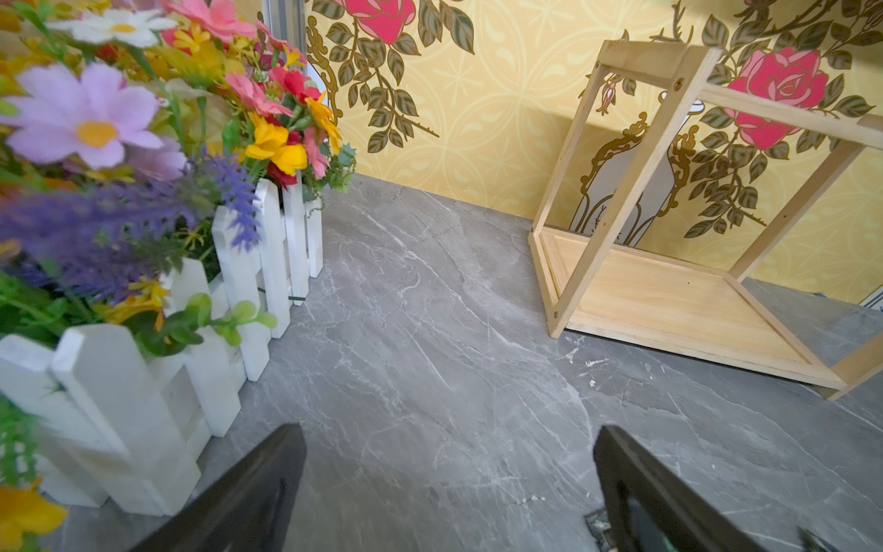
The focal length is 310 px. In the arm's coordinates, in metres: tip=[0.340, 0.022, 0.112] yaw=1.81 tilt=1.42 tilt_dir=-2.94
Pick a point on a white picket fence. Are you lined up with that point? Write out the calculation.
White picket fence: at (230, 267)
Going straight down, the gripper lands: below the image
Offset right in the image: about -0.103 m
Offset up in the image: about 0.075 m
Image right, in the arm's axes = (cos(yaw), sin(yaw)) = (cos(1.81), sin(1.81)) = (-0.237, 0.972)
Image up, in the arm's axes = (-sin(yaw), cos(yaw)) = (-0.972, -0.237)
Move = offset right * image right + offset up * image up = -0.103 * (-0.237, 0.972) + 0.075 * (-0.972, -0.237) = (-0.048, -0.118) m
New position = tip + move = (0.340, 0.022) + (-0.048, -0.118) = (0.292, -0.096) m
Length of the move = sqrt((-0.048)^2 + (-0.118)^2) = 0.127 m
Lined up (within 0.02 m)? 0.127 >= 0.02, so no
